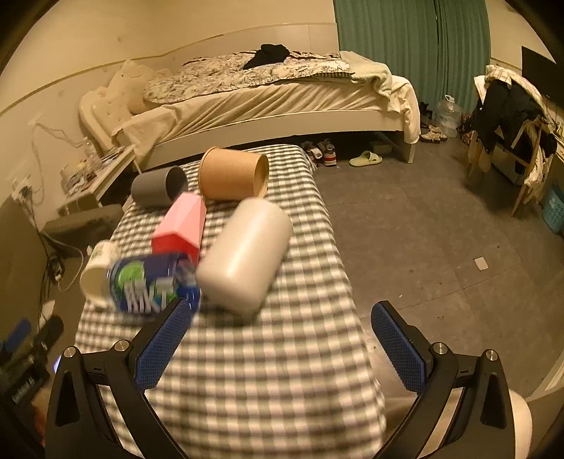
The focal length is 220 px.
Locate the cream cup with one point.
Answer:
(x=243, y=254)
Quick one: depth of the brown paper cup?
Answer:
Roughly 28.8 cm from the viewpoint.
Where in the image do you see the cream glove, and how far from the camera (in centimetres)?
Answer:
I can't see the cream glove here.
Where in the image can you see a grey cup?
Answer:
(x=159, y=185)
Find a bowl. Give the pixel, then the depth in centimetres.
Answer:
I'd need a view that shows the bowl, and this one doesn't.
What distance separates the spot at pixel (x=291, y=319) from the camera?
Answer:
Roughly 20.4 cm from the viewpoint.
